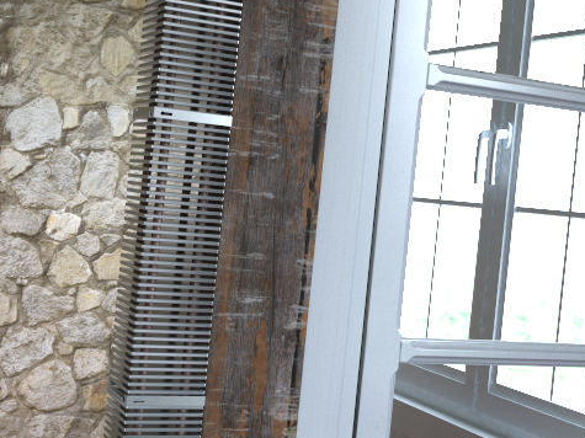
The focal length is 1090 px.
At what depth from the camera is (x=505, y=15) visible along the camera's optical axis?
1746mm

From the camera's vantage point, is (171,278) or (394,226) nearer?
(171,278)

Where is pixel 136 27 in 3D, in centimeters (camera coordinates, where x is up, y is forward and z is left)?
(79, 450, 64)

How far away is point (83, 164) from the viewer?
175 inches

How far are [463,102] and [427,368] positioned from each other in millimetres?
426

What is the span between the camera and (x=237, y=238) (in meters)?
1.56

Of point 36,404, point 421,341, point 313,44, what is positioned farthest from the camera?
point 36,404

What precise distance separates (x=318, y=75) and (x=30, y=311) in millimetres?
3072

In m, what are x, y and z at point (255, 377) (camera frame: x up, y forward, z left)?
(-0.23, 1.59, 0.05)

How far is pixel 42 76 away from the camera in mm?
4360

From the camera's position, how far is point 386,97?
5.42 feet

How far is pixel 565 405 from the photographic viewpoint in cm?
184

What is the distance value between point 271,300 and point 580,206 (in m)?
0.59

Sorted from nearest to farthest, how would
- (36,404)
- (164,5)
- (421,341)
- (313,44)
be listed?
1. (164,5)
2. (313,44)
3. (421,341)
4. (36,404)

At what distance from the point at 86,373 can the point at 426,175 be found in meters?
3.09

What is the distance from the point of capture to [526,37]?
176cm

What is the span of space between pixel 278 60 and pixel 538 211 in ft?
1.73

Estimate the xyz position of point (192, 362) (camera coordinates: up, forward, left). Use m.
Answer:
(-0.20, 1.54, 0.14)

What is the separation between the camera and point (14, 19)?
4.31 meters

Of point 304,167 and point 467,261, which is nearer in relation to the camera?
point 304,167

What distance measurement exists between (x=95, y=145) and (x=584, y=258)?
295cm

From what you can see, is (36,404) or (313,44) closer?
(313,44)

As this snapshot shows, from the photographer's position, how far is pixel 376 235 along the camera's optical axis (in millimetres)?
1660
